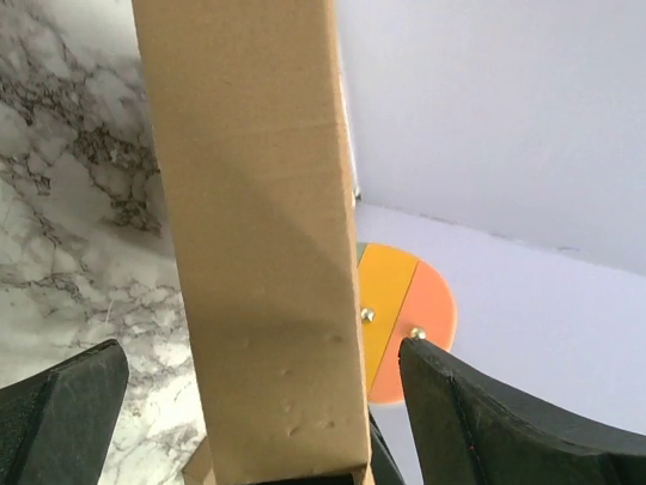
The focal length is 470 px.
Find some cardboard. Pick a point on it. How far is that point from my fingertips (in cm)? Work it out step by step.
Where the fingertips would meet: at (261, 347), depth: about 14.9 cm
Cardboard: at (244, 76), depth: about 14.4 cm
Forward = object depth - fingertip depth = 14.4 - 14.9 = -0.5 cm
Right of the fingertips: about -0.5 cm
Down from the fingertips: about -8.4 cm
Distance = sqrt(forward^2 + right^2 + down^2) = sqrt((-0.5)^2 + (-0.5)^2 + (-8.4)^2) = 8.4 cm
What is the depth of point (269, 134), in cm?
14.8
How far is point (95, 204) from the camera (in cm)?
31.6
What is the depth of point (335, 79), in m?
0.146
